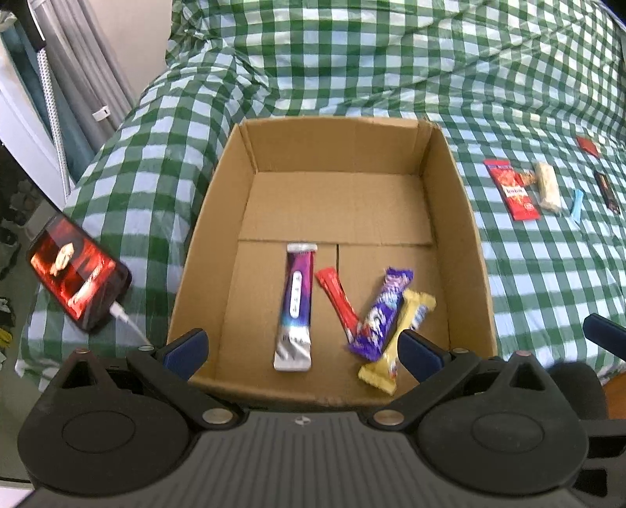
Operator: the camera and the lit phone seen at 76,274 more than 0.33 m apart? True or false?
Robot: False.
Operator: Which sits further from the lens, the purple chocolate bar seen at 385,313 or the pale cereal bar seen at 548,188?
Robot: The pale cereal bar.
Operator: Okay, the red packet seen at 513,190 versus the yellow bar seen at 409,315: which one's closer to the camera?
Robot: The yellow bar.
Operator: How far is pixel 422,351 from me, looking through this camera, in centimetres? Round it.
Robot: Roughly 11 cm.
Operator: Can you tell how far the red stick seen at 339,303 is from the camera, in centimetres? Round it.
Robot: Roughly 33 cm.
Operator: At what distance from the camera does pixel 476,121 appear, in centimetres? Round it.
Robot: Roughly 52 cm.
